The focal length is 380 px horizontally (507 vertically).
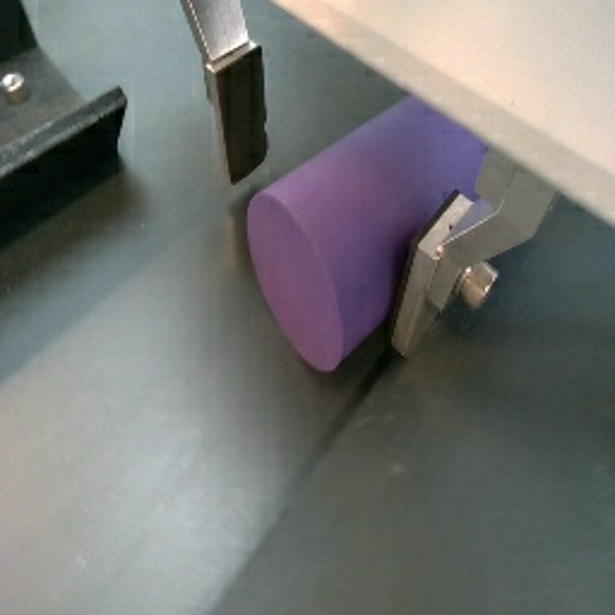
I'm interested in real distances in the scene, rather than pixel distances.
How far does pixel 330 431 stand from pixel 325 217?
0.057 metres

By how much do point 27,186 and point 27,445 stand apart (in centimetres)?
7.3

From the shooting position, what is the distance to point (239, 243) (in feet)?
0.533

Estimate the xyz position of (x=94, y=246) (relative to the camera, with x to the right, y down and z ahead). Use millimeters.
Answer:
(-86, -19, 156)

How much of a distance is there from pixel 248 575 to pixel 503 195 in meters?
0.097

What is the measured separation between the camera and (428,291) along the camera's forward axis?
11.2 cm

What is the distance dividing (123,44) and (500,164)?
0.218 m

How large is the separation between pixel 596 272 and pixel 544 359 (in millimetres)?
33

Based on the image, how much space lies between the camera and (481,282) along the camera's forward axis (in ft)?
0.339

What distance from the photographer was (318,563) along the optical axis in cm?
9.1

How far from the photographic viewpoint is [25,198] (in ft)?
0.489

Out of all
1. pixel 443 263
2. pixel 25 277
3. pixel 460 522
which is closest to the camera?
pixel 460 522

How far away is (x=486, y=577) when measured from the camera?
0.071 m

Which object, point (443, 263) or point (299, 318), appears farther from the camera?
point (299, 318)

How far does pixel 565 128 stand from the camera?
0.060 m

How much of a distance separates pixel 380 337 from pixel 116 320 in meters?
0.102

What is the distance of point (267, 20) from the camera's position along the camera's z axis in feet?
0.788

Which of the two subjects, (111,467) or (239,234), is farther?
(239,234)

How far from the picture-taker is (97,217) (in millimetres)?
162

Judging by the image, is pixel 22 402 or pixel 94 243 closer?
pixel 22 402

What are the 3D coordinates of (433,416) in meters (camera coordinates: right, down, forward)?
(0.037, 0.023, 0.105)

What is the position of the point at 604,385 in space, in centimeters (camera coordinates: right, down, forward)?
(7.0, 1.4, 8.6)

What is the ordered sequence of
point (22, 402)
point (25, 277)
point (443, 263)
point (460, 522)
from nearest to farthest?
point (460, 522) < point (443, 263) < point (22, 402) < point (25, 277)
